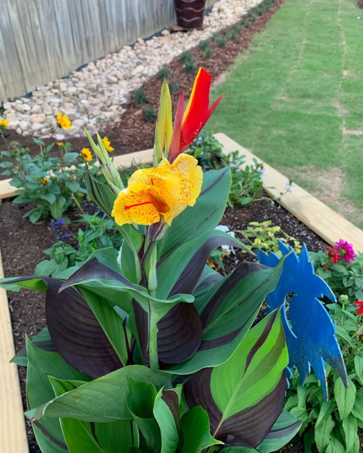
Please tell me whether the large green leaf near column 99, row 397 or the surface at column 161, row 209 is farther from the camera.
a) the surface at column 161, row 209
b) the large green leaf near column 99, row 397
b) the large green leaf near column 99, row 397
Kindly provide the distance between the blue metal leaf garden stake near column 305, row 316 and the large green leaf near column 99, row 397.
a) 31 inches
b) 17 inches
b) 17 inches
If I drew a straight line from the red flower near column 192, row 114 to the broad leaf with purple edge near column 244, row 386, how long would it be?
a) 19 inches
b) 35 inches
a) 19 inches
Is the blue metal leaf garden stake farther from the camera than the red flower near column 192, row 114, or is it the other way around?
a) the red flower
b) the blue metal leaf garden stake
b) the blue metal leaf garden stake
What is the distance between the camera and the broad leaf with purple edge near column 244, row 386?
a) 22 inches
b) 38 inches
b) 38 inches
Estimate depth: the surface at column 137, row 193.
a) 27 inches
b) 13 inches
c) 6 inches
a) 27 inches
